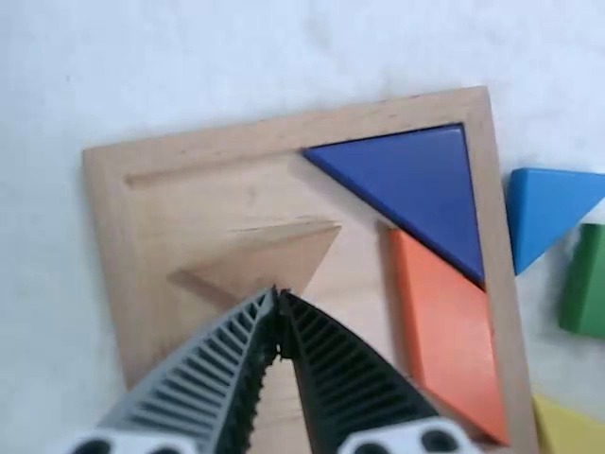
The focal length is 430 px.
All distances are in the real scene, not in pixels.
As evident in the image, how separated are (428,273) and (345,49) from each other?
2.91 inches

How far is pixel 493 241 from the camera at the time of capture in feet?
0.430

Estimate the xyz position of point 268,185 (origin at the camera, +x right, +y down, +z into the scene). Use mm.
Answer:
(-10, -13, 130)

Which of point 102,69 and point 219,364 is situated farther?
point 102,69

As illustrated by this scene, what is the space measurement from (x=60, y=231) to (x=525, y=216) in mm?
140

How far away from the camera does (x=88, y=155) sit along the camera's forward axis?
0.394 feet

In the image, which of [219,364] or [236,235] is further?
[236,235]

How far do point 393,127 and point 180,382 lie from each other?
0.089 metres

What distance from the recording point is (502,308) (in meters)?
0.132

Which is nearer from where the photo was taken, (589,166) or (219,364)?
(219,364)

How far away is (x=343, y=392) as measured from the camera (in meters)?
0.089

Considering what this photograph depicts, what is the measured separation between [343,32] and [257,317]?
0.091 metres

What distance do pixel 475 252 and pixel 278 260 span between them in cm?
6.0

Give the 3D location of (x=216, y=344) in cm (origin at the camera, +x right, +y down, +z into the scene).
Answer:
(-2.0, 2.8, 10.1)

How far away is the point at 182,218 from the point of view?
127 mm

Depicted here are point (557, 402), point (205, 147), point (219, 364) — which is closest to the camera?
point (219, 364)

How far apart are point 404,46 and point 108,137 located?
9.6cm

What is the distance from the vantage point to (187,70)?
13.0 centimetres

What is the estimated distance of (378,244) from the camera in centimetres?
13.4

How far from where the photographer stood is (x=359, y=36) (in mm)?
135

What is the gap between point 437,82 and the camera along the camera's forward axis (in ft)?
0.450

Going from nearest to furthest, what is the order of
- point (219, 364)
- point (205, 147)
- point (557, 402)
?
point (219, 364)
point (205, 147)
point (557, 402)

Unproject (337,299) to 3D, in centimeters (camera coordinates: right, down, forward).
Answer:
(1.1, 2.2, 13.4)
